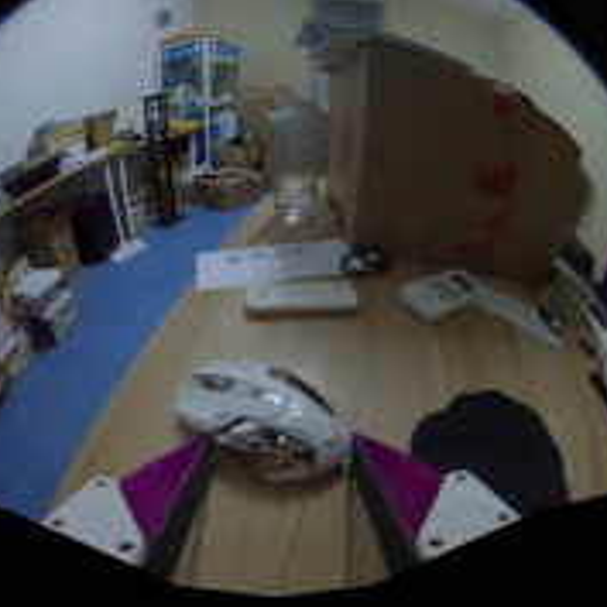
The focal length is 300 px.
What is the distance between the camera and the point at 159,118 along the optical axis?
2.007m

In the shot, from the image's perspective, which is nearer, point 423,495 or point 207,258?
point 423,495

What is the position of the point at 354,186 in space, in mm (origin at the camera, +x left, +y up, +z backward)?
(-73, 162, -391)

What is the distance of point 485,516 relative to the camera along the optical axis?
6.3cm

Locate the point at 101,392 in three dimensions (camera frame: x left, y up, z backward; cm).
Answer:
(83.0, -35.9, -99.3)

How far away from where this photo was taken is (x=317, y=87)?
9.680ft

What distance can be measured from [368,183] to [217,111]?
335.4 cm

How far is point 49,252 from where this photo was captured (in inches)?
55.62

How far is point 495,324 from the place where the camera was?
13.06 inches

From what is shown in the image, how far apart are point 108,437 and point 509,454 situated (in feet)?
1.099

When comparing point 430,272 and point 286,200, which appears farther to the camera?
point 286,200

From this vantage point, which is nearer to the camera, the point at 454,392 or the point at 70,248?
the point at 454,392

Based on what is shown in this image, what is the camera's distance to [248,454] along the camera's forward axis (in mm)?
178

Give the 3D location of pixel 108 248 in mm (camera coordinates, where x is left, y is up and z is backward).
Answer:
(1403, 429, -1825)

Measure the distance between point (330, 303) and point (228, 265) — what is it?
154 millimetres

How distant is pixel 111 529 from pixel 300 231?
47.0 cm

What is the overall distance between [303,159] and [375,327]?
0.983ft

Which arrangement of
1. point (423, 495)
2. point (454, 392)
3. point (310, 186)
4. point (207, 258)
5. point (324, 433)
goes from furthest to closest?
point (310, 186)
point (207, 258)
point (454, 392)
point (324, 433)
point (423, 495)

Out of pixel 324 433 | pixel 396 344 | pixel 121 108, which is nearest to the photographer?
pixel 324 433

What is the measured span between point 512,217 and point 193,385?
1.585 ft

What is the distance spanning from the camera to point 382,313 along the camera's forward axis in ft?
1.078

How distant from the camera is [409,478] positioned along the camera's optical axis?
10.2cm

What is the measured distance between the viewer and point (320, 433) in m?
0.173
